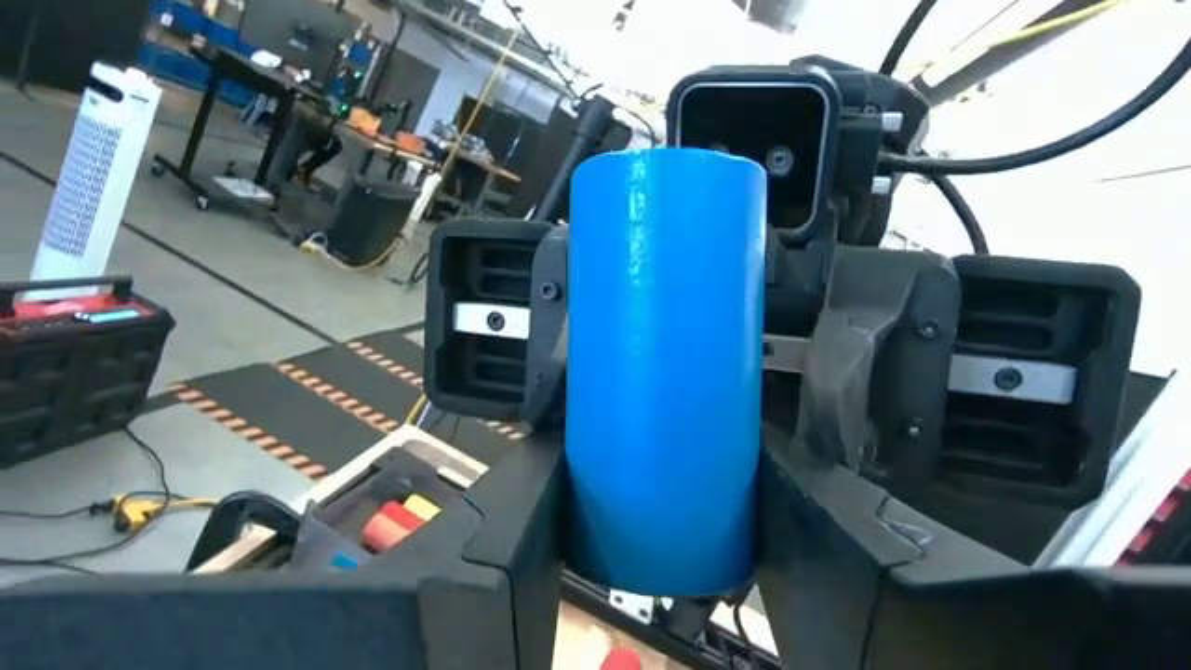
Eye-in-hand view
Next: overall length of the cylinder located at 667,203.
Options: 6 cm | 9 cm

6 cm

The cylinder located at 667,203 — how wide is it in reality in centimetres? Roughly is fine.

3 cm

